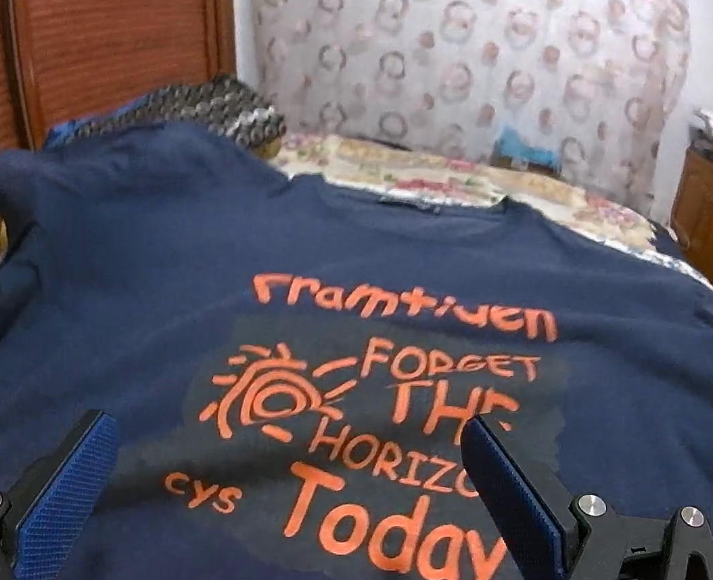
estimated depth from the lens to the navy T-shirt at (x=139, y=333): 216 millimetres
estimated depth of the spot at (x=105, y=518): 122 millimetres
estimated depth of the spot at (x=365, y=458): 160 millimetres
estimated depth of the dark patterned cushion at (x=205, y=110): 406 millimetres
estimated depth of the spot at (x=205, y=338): 217 millimetres
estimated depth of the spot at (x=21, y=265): 212 millimetres
